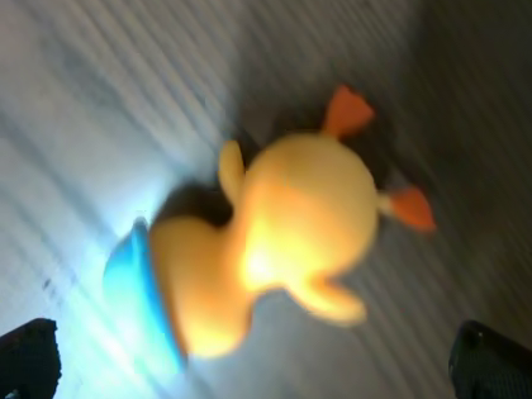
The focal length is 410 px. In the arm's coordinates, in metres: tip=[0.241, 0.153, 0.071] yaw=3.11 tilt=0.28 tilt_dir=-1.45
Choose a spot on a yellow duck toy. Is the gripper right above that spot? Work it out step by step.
Yellow duck toy: at (298, 234)
Going straight down, the gripper lands at: (252, 270)
Gap right in the picture ≈ 0.016 m
Gap up in the picture ≈ 0.013 m
Picture right, in the arm's axes = (cos(yaw), sin(yaw)) = (cos(3.11), sin(3.11)) = (-1.000, 0.032)
Picture up, in the arm's axes = (-sin(yaw), cos(yaw)) = (-0.032, -1.000)
Move = gap right * picture right + gap up * picture up = 0.016 * (-1.000, 0.032) + 0.013 * (-0.032, -1.000) = (-0.016, -0.012) m
New position = tip + move = (0.241, 0.153) + (-0.016, -0.012) = (0.225, 0.141) m
Length of the move = sqrt((-0.016)^2 + (-0.012)^2) = 0.02000 m
Lined up (within 0.02 m)? 0.02000 >= 0.02, so no
